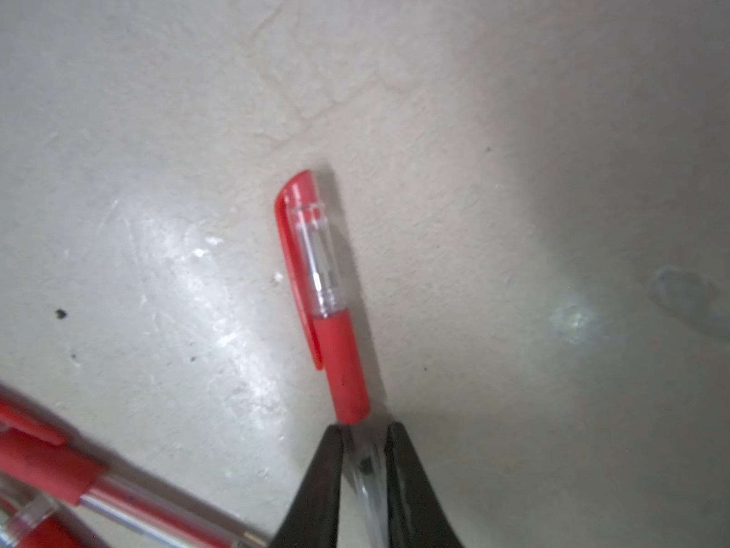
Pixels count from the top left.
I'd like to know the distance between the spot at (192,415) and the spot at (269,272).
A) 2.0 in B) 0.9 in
A) 2.0 in
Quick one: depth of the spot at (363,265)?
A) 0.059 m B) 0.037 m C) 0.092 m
C) 0.092 m
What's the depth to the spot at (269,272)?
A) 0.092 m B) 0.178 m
A) 0.092 m
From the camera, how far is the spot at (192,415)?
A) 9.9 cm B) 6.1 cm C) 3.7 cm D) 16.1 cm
A) 9.9 cm
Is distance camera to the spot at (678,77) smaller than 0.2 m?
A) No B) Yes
B) Yes
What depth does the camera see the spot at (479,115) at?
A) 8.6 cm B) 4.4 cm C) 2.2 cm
A) 8.6 cm
